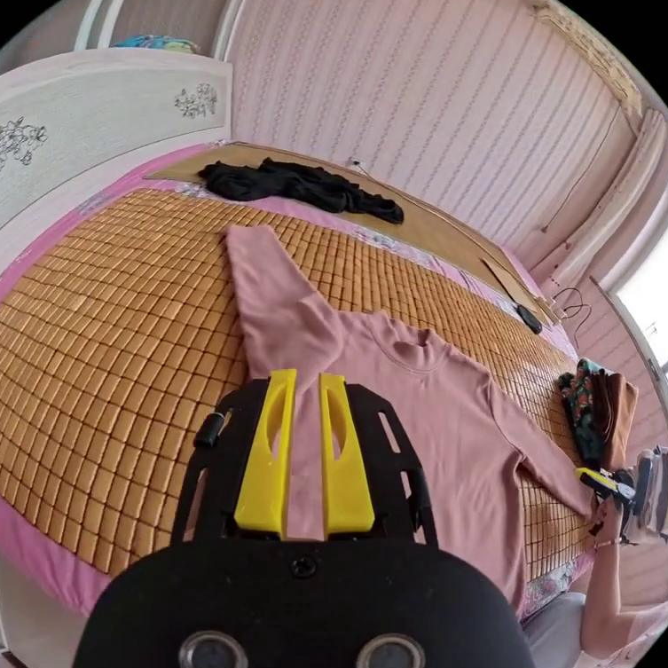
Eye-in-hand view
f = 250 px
**Question:** Along the viewing direction, how far away is point (355, 206)?
**Answer:** 933 mm

**Question:** From this vantage point, how far off is point (296, 146)?
**Answer:** 1428 mm

**Question:** How far does point (409, 224) lie from the point of view of this shot?
**Answer:** 1065 mm

**Question:** Give the depth of point (497, 493) relative to the camera.
**Answer:** 337 mm

**Question:** Point (240, 324) is less than 300 mm from camera, true?
**Answer:** No

**Question:** Which is farther away in this picture, point (368, 326) or point (459, 475)?
**Answer:** Point (368, 326)

**Question:** how far is point (459, 475) from point (409, 224) in real life
**Answer:** 1026 mm

